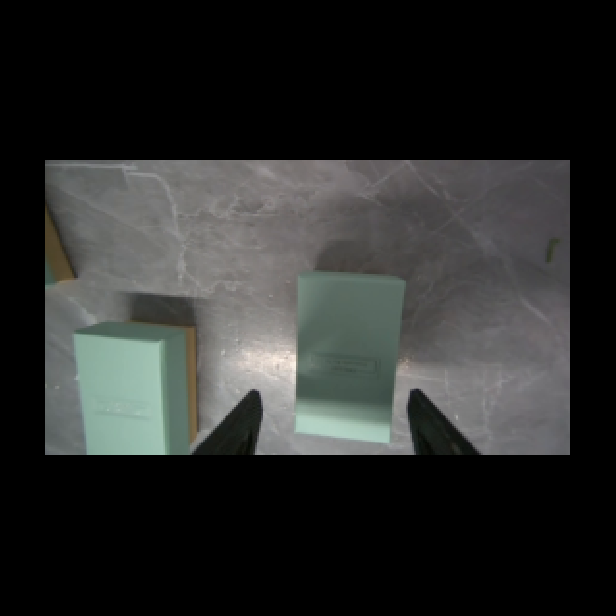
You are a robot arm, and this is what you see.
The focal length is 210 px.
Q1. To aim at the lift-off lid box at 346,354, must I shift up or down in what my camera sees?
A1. Camera frame says up.

